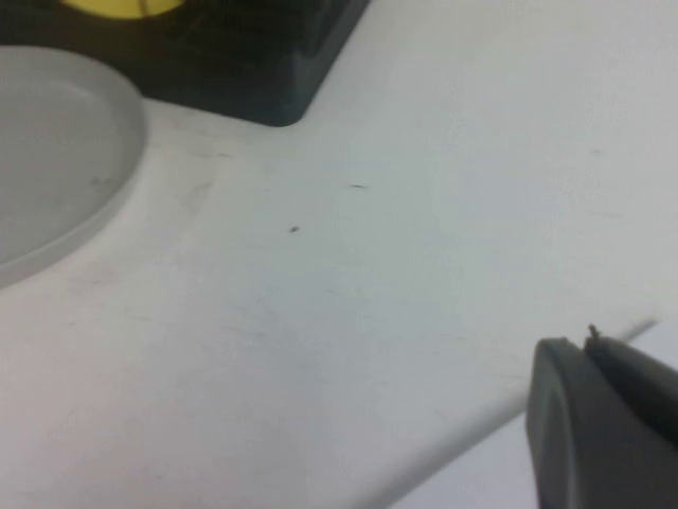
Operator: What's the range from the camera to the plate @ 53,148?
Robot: 342 mm
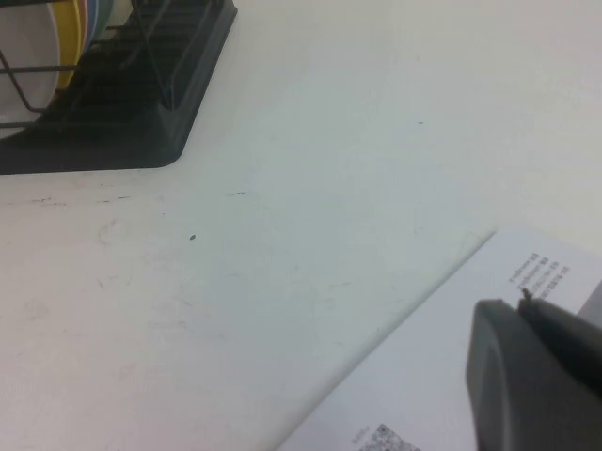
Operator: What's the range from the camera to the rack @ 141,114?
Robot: 372 mm
